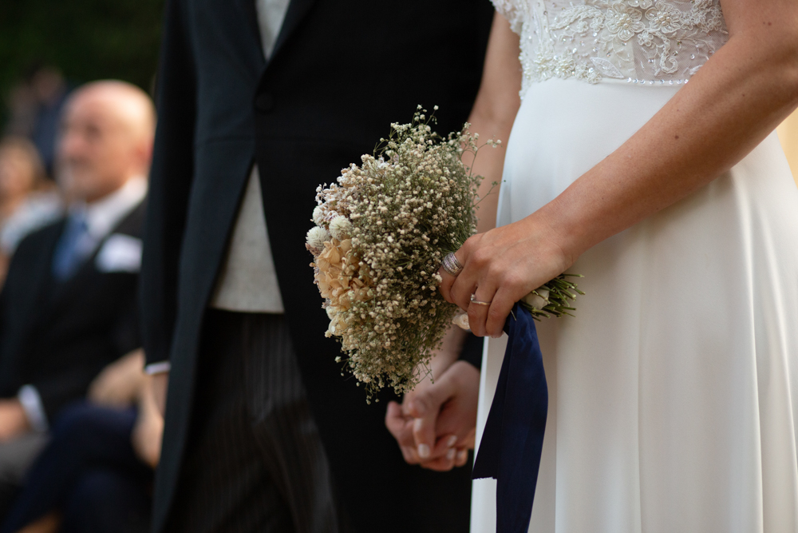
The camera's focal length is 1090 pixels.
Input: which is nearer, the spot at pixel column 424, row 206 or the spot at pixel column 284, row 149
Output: The spot at pixel column 424, row 206.
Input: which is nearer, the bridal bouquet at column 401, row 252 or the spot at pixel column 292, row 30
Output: The bridal bouquet at column 401, row 252.
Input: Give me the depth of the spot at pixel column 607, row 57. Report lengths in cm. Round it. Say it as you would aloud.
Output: Ninety-six centimetres.
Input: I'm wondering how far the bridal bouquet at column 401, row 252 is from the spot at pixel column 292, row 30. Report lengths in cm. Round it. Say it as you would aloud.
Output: Thirty centimetres.
